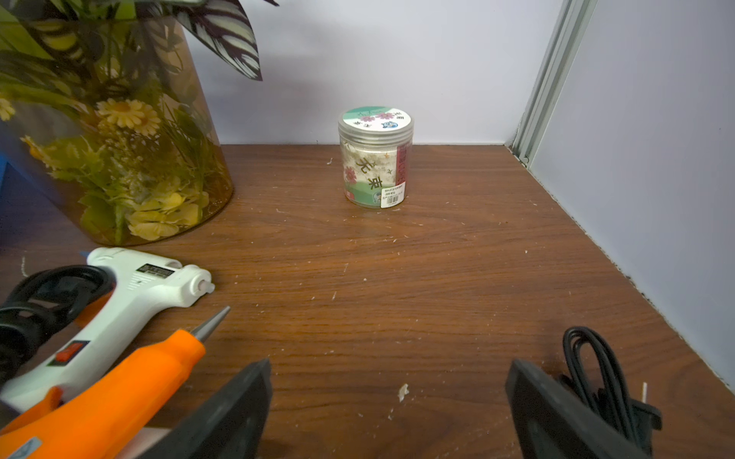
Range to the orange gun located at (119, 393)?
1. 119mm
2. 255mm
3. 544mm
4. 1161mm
1. 119mm
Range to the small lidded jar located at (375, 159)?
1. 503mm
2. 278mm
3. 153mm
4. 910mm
2. 278mm
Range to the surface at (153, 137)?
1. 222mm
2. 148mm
1. 222mm
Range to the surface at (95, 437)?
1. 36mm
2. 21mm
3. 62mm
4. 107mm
4. 107mm
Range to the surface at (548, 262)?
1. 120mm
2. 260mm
2. 260mm
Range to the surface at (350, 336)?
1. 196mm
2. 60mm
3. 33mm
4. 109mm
1. 196mm
